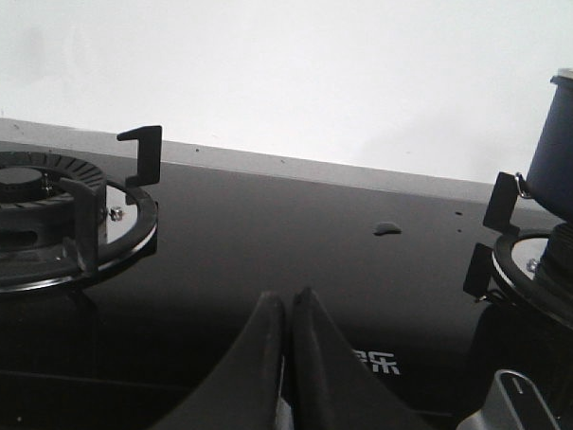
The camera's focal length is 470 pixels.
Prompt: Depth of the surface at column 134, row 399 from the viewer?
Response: 20.8cm

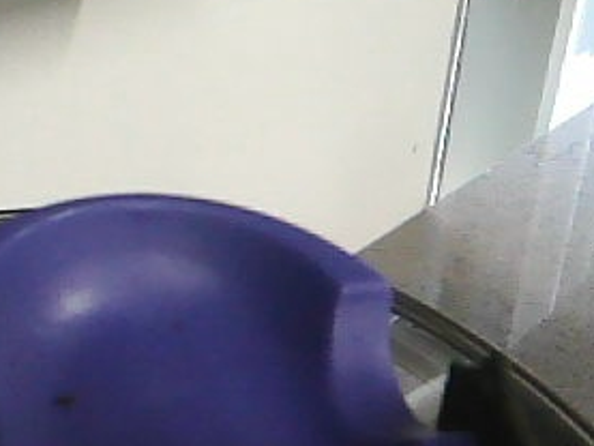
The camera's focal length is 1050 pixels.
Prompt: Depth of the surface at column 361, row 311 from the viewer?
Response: 12.5cm

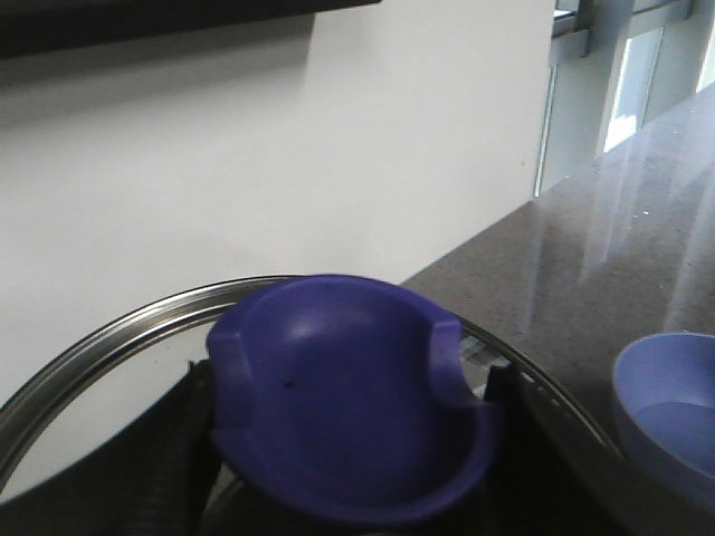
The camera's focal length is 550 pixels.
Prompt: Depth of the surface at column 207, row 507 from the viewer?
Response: 10.1cm

